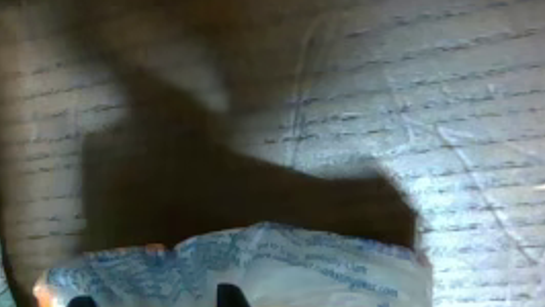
Q1. I want to know how far the spot at <533, 138> is from the camera. (in inches) Number only.
A1. 4.2

Q2. How far would I have to move to get from the spot at <541, 41> to the spot at <533, 138> in a straight line? (in inches) Number only.
A2. 0.6

Q3. distance the spot at <287, 189> and the spot at <126, 144>
(in inches) Number only.
A3. 1.1

Q4. Quick one: depth of the spot at <207, 66>? (in inches) Number only.
A4. 4.0

Q5. Give the depth of the spot at <126, 144> relative to the camera. (in inches) Number only.
A5. 4.3

Q6. How far is the spot at <410, 203> from me, looking through this camera? (in inches) Number only.
A6. 4.4

Q7. How far does the camera sit from the spot at <287, 189>? (in inches) Number only.
A7. 4.4

